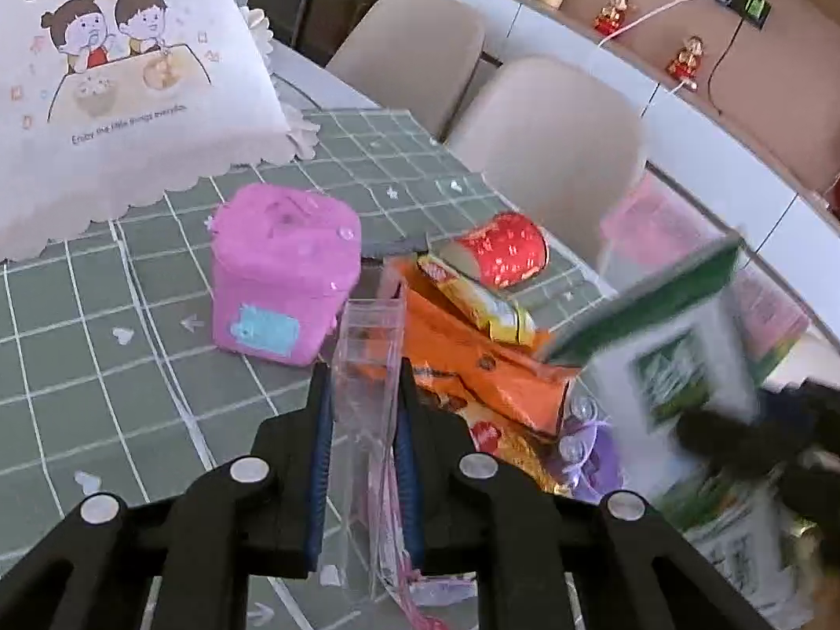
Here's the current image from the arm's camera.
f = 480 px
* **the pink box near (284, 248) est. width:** 8 centimetres.
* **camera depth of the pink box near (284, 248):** 26 centimetres.
